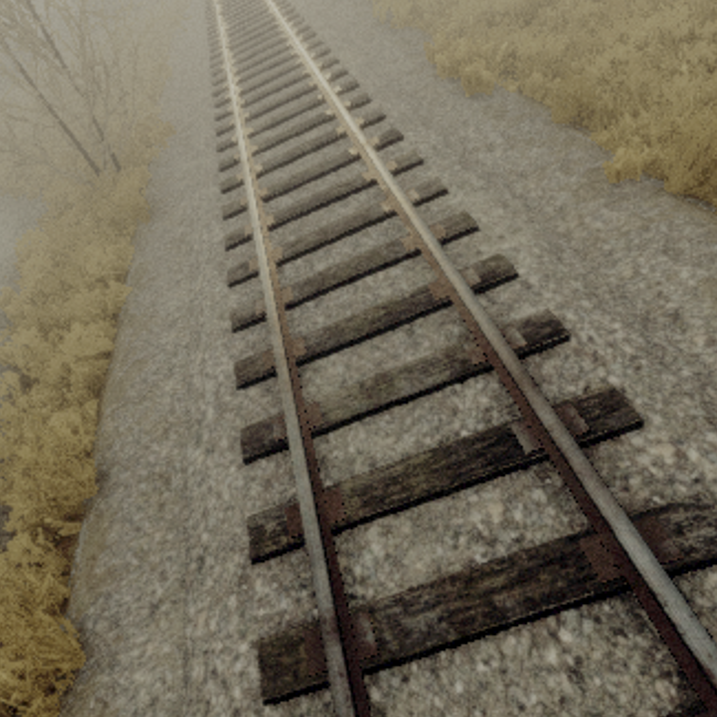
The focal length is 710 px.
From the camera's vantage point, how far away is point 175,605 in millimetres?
4545

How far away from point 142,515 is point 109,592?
71 cm

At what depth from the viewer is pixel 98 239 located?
11.5 meters

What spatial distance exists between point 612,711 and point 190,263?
727 centimetres

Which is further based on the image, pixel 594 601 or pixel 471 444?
pixel 471 444

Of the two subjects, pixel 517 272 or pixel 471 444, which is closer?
pixel 471 444

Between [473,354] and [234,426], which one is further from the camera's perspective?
[234,426]

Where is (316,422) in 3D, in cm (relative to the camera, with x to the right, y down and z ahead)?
(-34, 49, 527)

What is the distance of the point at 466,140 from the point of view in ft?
29.4

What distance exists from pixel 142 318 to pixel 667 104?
6.23 m

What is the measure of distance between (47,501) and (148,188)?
7641 mm

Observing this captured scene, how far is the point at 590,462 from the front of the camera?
13.1ft

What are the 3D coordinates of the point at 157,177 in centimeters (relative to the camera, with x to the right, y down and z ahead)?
(-370, -325, 1274)

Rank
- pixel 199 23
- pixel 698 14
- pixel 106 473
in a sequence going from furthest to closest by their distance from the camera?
1. pixel 199 23
2. pixel 698 14
3. pixel 106 473

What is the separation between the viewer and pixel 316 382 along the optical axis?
579 cm

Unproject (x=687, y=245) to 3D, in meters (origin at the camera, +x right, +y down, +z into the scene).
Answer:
(2.45, -0.82, 5.89)

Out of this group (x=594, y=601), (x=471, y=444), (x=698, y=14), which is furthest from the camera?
(x=698, y=14)

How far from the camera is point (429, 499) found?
14.4ft

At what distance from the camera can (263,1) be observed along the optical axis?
73.6 feet

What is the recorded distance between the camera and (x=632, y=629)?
134 inches

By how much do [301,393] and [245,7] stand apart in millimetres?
20483

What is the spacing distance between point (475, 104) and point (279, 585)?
7.50 meters

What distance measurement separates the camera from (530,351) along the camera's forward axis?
5.17 meters
